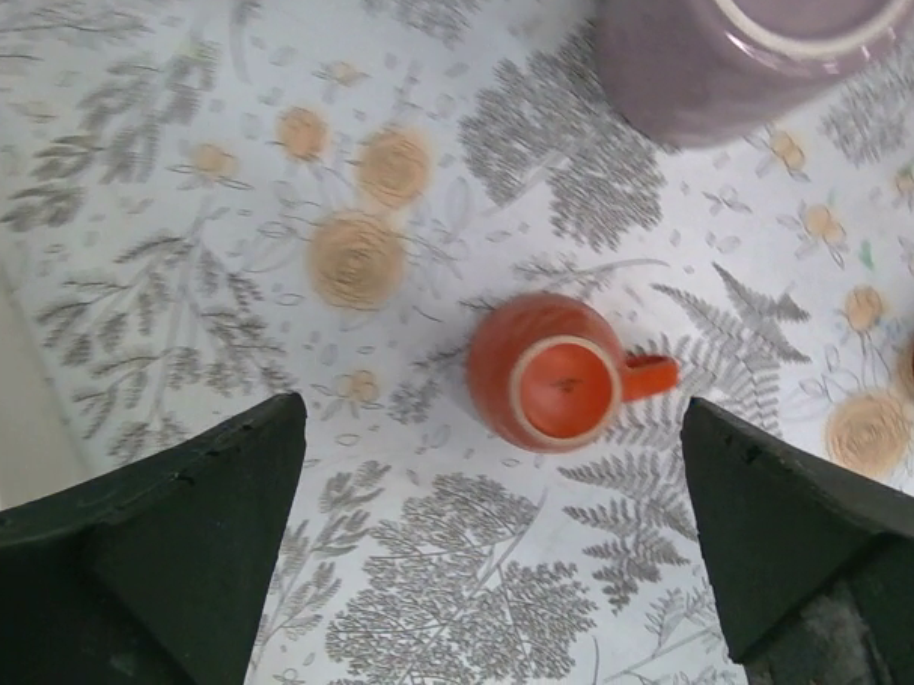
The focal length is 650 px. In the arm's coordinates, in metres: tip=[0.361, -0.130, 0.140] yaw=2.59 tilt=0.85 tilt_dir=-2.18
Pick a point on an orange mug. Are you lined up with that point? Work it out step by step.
Orange mug: pixel (550, 372)
Where the gripper would land if lowered vertically: (476, 374)
Error right in the picture: about 0.024 m
Error up in the picture: about 0.003 m
Picture right, in the arm's axes = (cos(yaw), sin(yaw)) = (cos(2.59), sin(2.59)) = (-0.852, 0.524)
Picture up, in the arm's axes = (-sin(yaw), cos(yaw)) = (-0.524, -0.852)
Move = error right * picture right + error up * picture up = 0.024 * (-0.852, 0.524) + 0.003 * (-0.524, -0.852) = (-0.022, 0.010) m
New position = tip + move = (0.361, -0.130) + (-0.022, 0.010) = (0.339, -0.120) m
Length of the move = sqrt((-0.022)^2 + 0.010^2) = 0.024 m
Lined up (within 0.02 m)? 0.024 >= 0.02, so no
